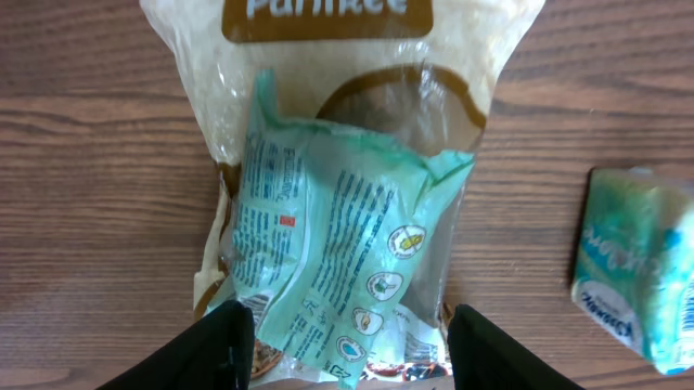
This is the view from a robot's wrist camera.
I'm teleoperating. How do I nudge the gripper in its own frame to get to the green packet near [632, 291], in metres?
In the end effector's frame, the offset from the fingertips to the green packet near [632, 291] is 0.123 metres right, 0.031 metres down and 0.046 metres forward.
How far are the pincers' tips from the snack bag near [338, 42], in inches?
The fingertips are 3.3 inches from the snack bag near [338, 42].
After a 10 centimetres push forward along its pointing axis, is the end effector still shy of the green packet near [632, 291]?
No
